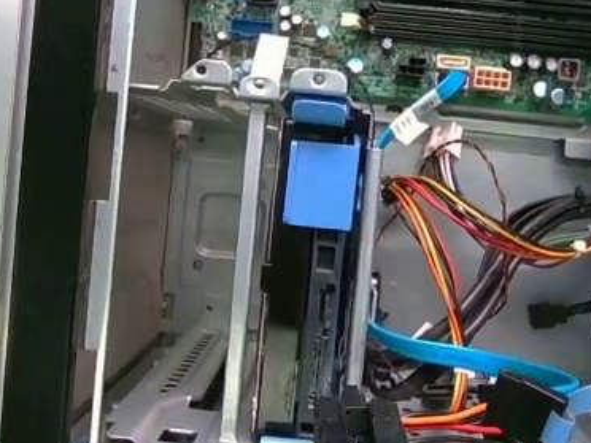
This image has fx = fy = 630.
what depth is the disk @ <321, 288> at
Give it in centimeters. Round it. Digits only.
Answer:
20
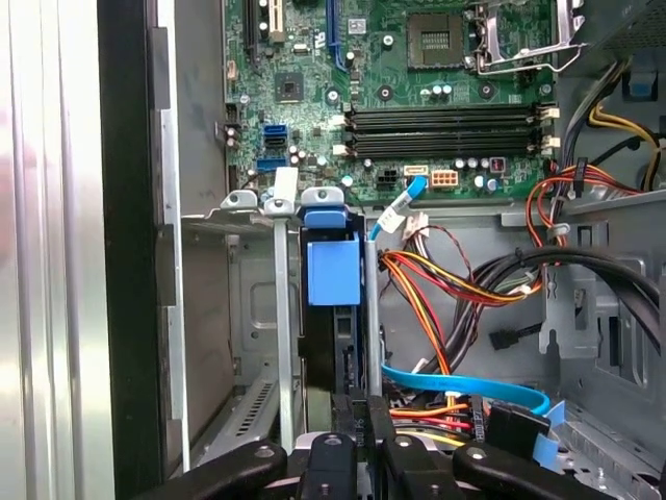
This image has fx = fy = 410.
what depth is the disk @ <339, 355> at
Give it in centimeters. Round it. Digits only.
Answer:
17
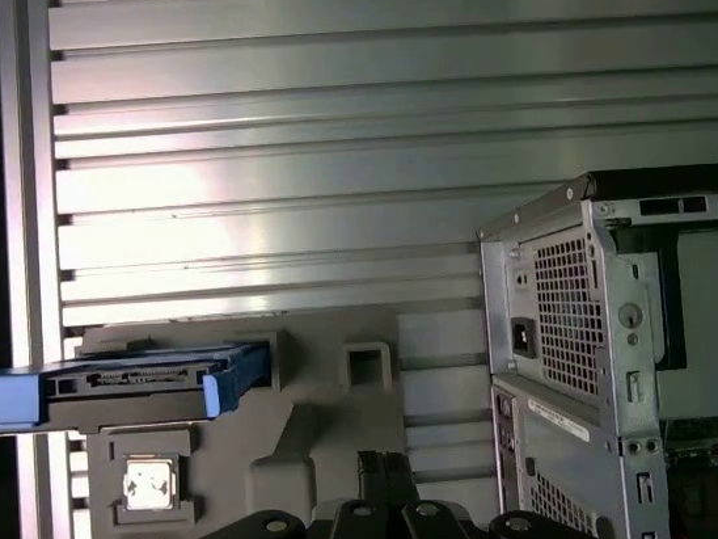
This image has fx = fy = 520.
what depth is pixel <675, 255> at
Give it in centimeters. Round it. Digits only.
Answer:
20
